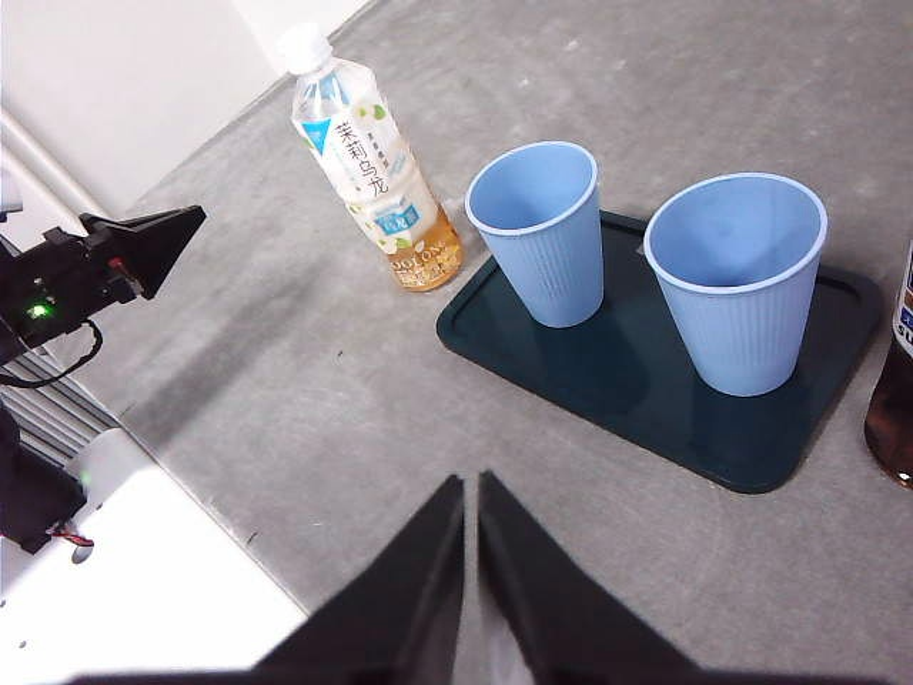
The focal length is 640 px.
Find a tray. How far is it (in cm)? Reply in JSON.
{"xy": [616, 370], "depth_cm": 42.0}
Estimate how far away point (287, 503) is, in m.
0.453
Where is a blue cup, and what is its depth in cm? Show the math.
Pixel: (534, 199)
Opposite edges: (528, 145), (539, 322)
Span in the image = √((539 − 528)² + (322 − 145)²) = 177 px
Physical span ≈ 12.0 cm
Distance from the camera = focal length × physical span ÷ span in the image = 640 × 12.0 ÷ 177 = 43.4 cm
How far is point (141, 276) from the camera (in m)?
0.466
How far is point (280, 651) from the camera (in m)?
0.069
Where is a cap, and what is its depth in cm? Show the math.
Pixel: (303, 46)
Opposite edges: (291, 27), (316, 69)
Span in the image = √((316 − 291)² + (69 − 27)²) = 49 px
Physical span ≈ 2.9 cm
Distance from the camera = focal length × physical span ÷ span in the image = 640 × 2.9 ÷ 49 = 37.9 cm
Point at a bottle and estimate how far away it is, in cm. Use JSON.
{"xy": [340, 113], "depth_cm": 40.7}
